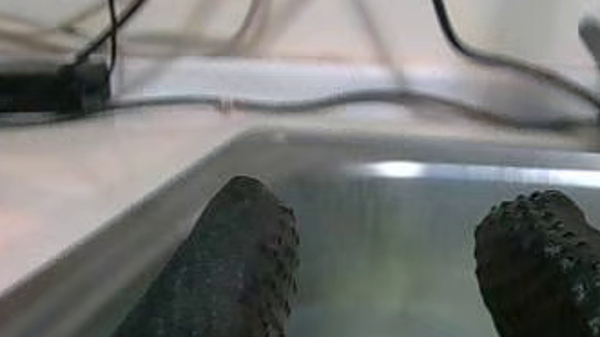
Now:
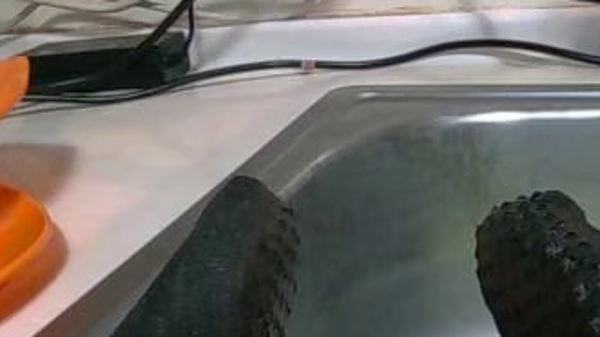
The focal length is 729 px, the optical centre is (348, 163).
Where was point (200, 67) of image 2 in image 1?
[120, 97]
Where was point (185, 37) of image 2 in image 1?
[107, 66]
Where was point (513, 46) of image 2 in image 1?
[425, 101]
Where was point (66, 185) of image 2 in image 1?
out of view
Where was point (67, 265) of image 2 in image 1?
out of view
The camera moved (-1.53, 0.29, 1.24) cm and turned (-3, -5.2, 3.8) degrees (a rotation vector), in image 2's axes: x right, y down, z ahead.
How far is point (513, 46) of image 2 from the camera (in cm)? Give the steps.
Same point in image 1: (425, 101)
Lens distortion: small
Without the rotation = (425, 101) rotated by (3, 5.2, -3.8) degrees = (488, 54)
Parallax in x = 488 − 513 = -25 px
Pixels from centre = 488 − 348 = 140 px
Depth = (focal length × move right − pixels from centre × move ahead) / parallax = (729 × (-1.53) − 140 × 1.24) / (-25) = (-1115.37 − 173.6) / (-25) = -1288.97 / (-25) = 51.6 cm
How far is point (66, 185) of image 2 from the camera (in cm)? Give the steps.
Same point in image 1: out of view, so can't triangulate
Depth ≈ 38.4 cm
